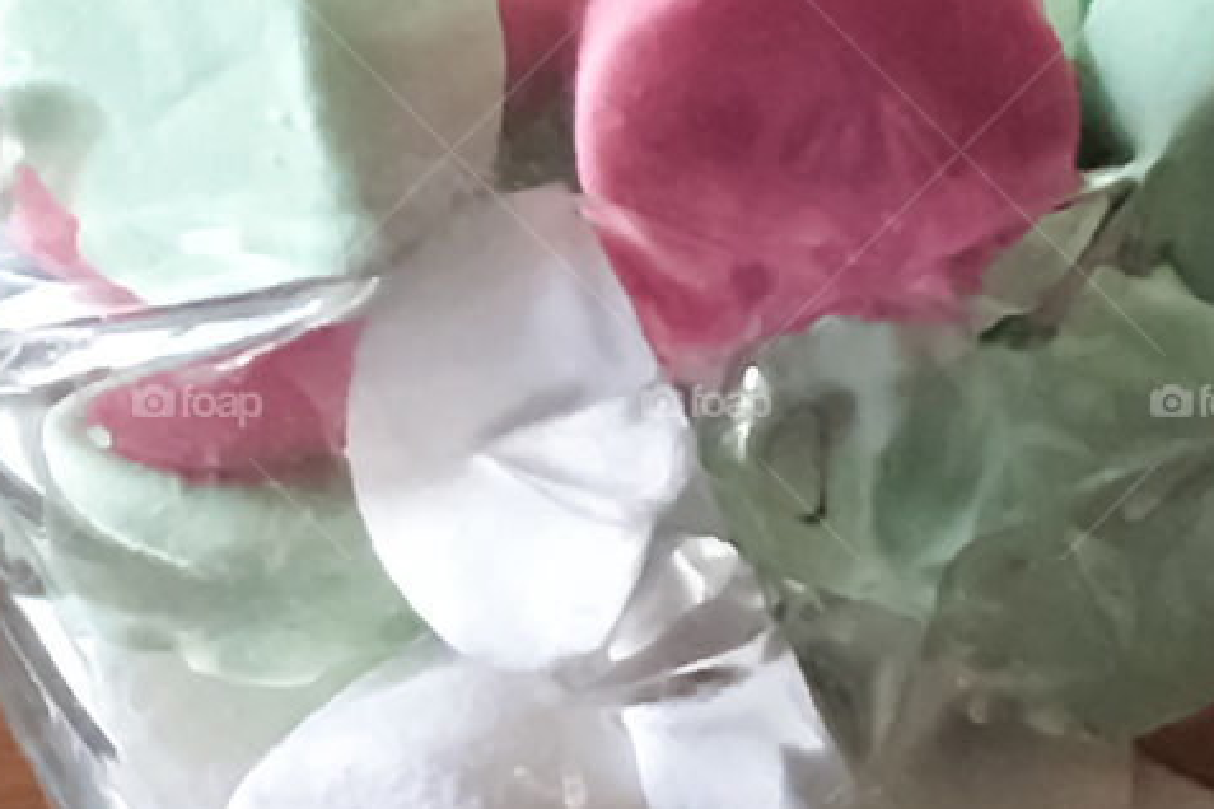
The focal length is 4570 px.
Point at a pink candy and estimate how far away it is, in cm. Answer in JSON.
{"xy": [810, 125], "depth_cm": 20.5}
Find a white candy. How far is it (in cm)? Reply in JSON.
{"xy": [517, 441], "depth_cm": 21.1}
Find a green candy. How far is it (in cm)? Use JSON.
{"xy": [1037, 499], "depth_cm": 20.9}
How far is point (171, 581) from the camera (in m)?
0.222
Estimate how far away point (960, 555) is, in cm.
20.8
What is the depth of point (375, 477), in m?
0.213
